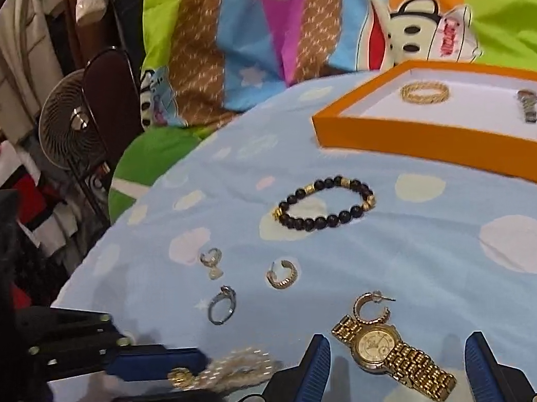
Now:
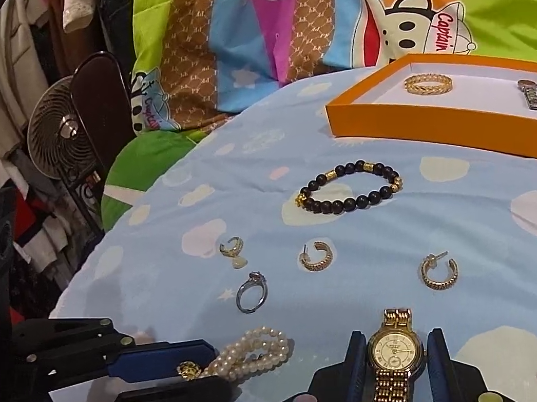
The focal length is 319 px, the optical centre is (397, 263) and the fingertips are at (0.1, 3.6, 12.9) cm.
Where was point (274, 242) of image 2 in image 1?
[248, 256]
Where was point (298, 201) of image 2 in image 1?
[275, 215]
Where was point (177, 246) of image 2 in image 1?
[165, 251]
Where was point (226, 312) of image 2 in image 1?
[200, 322]
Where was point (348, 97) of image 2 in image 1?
[337, 107]
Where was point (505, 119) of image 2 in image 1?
[489, 137]
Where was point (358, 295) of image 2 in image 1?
[314, 315]
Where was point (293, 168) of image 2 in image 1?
[278, 179]
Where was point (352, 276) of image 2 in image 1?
[312, 297]
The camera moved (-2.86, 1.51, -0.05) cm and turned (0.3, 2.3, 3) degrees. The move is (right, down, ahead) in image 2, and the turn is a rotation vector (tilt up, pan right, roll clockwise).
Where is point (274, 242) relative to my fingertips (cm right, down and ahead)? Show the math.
In image 1: (248, 256)
Lens distortion: too large to triangulate
Estimated depth ~ 19.3 cm
Right of the camera ~ -7.9 cm
Down from the camera ~ -1.4 cm
From the fingertips = (right, down, depth) - fingertips = (-7.9, -1.4, 19.3) - (0.1, 3.6, 12.9) = (-8.0, -5.0, 6.4) cm
Would closing now pinch that exact spot? no
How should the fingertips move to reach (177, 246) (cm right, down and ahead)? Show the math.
In image 1: (165, 251)
Lens distortion: too large to triangulate
Estimated depth ~ 21.1 cm
Right of the camera ~ -17.6 cm
Down from the camera ~ -1.4 cm
From the fingertips = (right, down, depth) - fingertips = (-17.6, -1.4, 21.1) - (0.1, 3.6, 12.9) = (-17.7, -5.0, 8.2) cm
Would closing now pinch that exact spot? no
